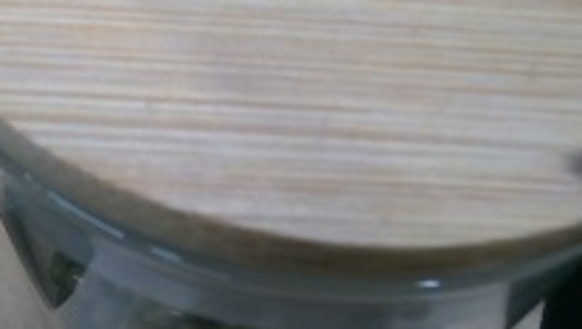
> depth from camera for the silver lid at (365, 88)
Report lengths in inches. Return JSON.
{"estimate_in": null}
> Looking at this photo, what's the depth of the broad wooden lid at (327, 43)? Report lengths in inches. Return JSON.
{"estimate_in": 2.2}
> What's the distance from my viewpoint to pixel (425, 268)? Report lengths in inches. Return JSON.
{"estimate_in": 1.8}
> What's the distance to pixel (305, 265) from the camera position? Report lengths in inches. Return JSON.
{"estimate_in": 1.7}
